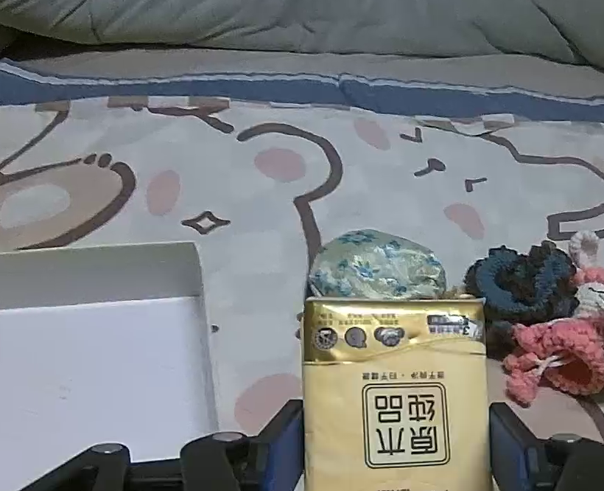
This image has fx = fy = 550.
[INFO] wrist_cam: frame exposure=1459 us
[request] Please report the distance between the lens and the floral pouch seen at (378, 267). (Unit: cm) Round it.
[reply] 37 cm.
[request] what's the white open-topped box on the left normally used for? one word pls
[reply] Storage
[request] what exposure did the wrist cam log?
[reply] 1459 us
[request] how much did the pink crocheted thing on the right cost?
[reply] Can't tell its price from a photo.
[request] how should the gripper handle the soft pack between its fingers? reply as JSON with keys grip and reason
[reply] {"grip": "light, even pressure on both sides", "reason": "the soft wrapper can crush or tear"}
